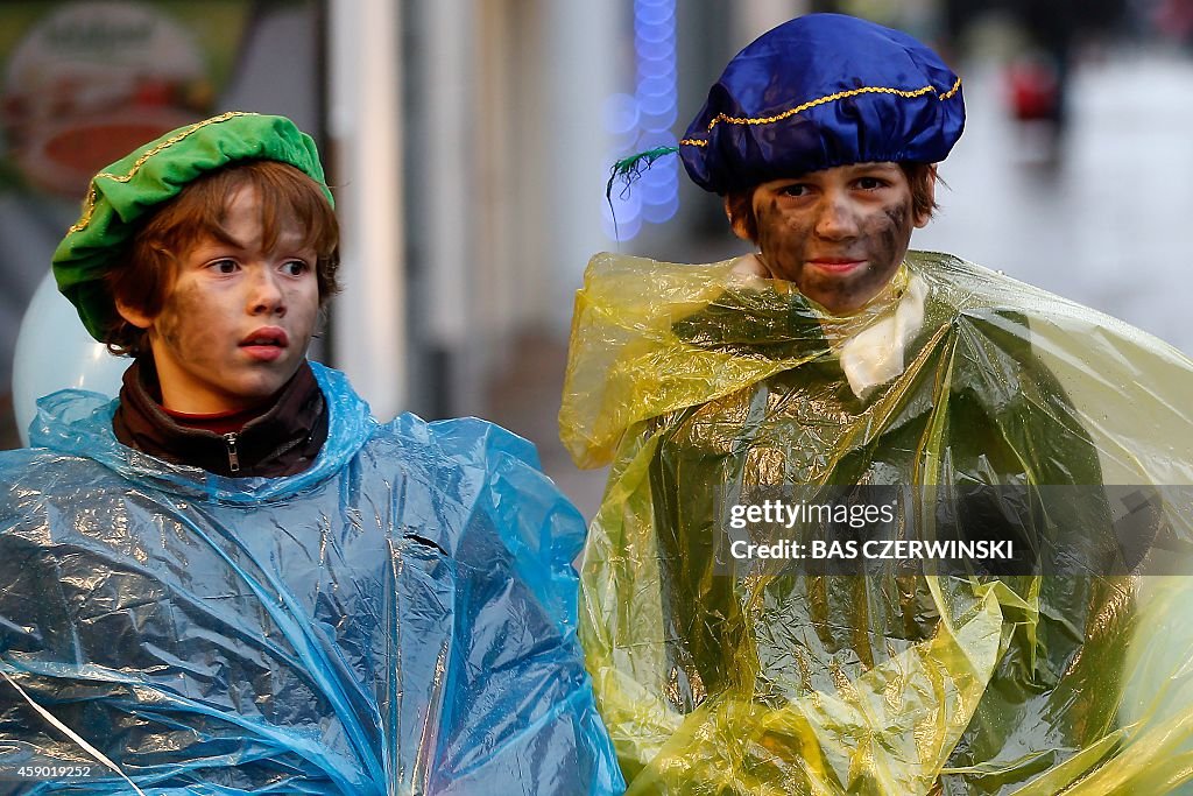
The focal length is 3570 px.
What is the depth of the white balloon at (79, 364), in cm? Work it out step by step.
Opposite edges: (30, 300), (117, 395)
True size ≈ 19.2 cm
Apparent size = √((117 − 30)² + (395 − 300)²) = 129 px
Depth = focal length × true size ÷ apparent size = 3570 × 19.2 ÷ 129 = 531.3 cm
